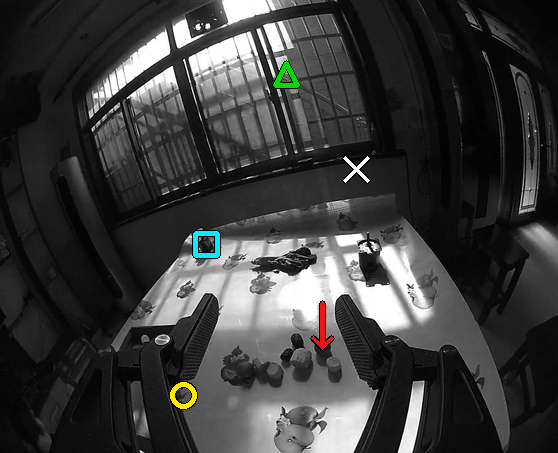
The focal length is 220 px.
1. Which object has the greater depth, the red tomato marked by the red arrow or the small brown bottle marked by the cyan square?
The small brown bottle
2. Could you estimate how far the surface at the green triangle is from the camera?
1131 mm
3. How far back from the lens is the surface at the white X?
1259 mm
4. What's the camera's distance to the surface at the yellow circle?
316 mm
